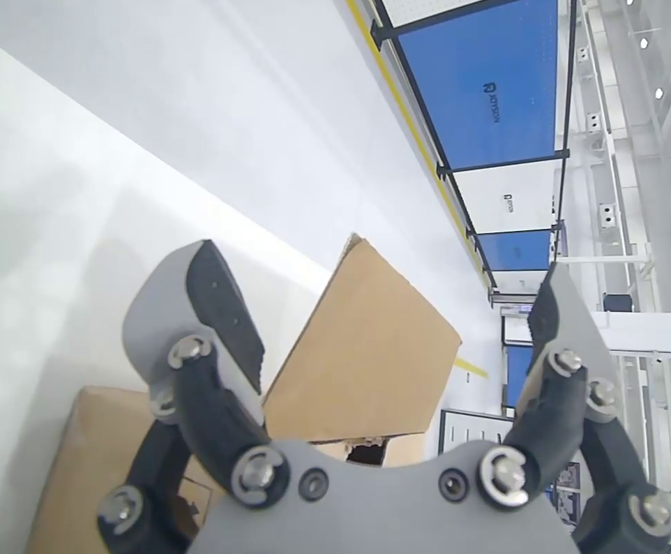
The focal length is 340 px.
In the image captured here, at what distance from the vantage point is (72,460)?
242 mm

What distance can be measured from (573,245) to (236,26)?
23.529 ft

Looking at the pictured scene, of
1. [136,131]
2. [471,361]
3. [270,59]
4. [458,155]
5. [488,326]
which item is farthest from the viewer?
[488,326]

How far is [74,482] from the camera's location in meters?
0.240

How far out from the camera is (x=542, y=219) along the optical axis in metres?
3.434

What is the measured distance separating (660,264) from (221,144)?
8.037m

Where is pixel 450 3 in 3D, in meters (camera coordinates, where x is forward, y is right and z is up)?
(1.610, 0.613, 1.499)

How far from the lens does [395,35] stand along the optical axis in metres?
1.863

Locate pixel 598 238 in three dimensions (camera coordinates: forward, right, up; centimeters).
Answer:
(590.9, 524.8, 74.5)

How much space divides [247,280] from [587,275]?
780.8cm

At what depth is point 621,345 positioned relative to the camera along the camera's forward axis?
5.539 m

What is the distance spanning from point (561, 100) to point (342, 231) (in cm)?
184.0

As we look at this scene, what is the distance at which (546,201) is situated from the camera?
3.105 metres

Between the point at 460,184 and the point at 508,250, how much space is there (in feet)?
5.670

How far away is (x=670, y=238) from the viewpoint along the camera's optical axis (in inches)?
216.66

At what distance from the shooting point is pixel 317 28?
4.759ft

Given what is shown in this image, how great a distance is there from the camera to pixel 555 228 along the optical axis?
3538 millimetres

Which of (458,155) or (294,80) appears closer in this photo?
(294,80)

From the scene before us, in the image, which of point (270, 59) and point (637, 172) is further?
point (637, 172)

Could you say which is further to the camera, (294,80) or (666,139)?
(666,139)

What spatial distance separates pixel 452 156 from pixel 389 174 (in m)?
1.009

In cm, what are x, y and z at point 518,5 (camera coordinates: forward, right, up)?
(151.5, 96.3, 146.2)

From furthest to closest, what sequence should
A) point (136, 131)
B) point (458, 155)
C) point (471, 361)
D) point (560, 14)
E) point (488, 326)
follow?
point (488, 326) > point (471, 361) > point (458, 155) > point (560, 14) > point (136, 131)
